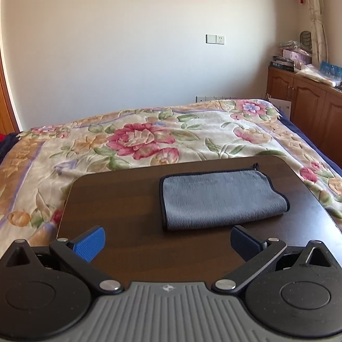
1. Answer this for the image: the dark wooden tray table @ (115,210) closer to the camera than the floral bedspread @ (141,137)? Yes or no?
Yes.
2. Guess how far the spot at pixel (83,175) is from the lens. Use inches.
20.8in.
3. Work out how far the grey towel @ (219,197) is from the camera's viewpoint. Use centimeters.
42.3cm.
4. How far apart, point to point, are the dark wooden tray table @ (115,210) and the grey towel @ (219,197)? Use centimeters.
23.3cm.
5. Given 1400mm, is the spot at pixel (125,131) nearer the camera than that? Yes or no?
Yes.
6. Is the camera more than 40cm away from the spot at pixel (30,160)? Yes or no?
Yes.
